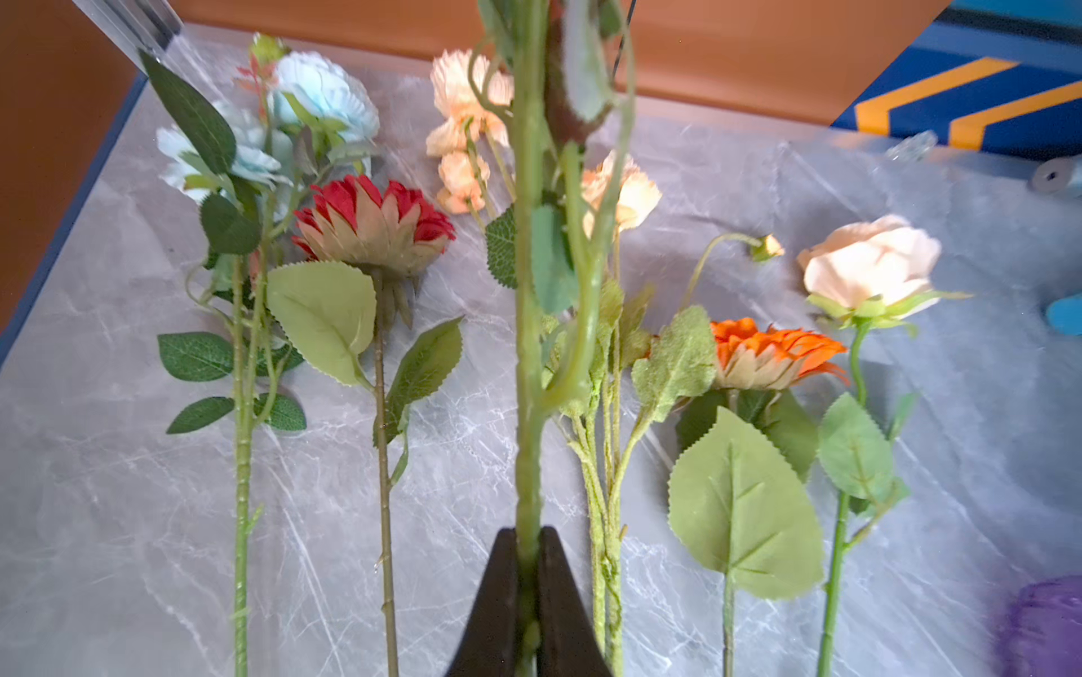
Q1. quick one: in the image, would the orange flower go down or up to get to the large green leaf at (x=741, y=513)?
A1. down

Q2. The large green leaf stays where it is. Does the white rose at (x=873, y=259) need to move up or down in the image to get there?
A2. down

Q3. Is the white rose too wide for the jaws at an opening of 7.1 cm? True or false?
A3. false

Q4. To be centred horizontally in the shot, must the orange flower move to the right or to the left?
A4. left

